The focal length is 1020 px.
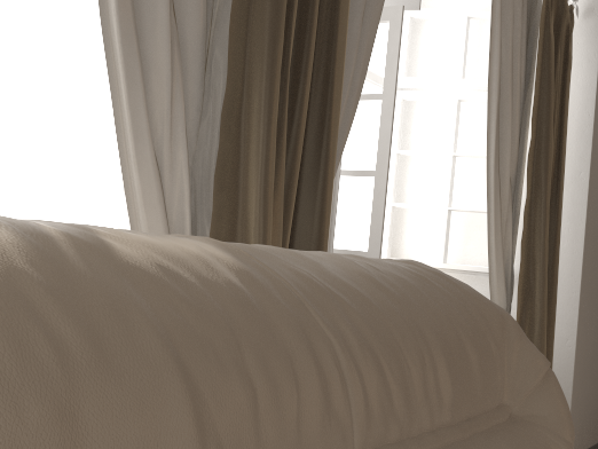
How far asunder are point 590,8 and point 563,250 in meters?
1.18

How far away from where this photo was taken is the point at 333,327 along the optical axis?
1.19 m

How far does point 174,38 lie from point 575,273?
3.20 m

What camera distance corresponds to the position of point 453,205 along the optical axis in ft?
16.7

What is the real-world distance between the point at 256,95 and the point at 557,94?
8.88 ft

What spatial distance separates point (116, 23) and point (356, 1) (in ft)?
3.35

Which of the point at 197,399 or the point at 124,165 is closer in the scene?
the point at 197,399

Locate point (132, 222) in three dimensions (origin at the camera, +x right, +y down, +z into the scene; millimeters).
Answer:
(-337, -4, 2077)

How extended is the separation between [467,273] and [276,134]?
286cm

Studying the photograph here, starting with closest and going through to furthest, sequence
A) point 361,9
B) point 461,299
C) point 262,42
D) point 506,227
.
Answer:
point 461,299 < point 262,42 < point 361,9 < point 506,227

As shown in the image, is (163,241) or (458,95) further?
(458,95)

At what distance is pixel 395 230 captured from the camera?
17.2ft

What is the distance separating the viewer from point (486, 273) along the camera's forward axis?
4.90 meters

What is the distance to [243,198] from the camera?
7.24 ft

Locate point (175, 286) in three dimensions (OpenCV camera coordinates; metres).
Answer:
(-0.12, 0.06, 0.97)

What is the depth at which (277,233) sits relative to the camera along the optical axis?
7.45 ft

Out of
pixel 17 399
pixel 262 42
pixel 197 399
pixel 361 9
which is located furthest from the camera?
pixel 361 9

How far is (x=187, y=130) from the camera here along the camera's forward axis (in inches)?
86.6

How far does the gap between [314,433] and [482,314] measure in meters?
0.75

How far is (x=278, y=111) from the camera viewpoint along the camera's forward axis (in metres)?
2.28

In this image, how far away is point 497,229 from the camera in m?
4.15

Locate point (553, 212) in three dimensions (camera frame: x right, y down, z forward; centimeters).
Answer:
(116, -5, 458)

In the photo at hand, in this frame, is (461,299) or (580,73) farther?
(580,73)
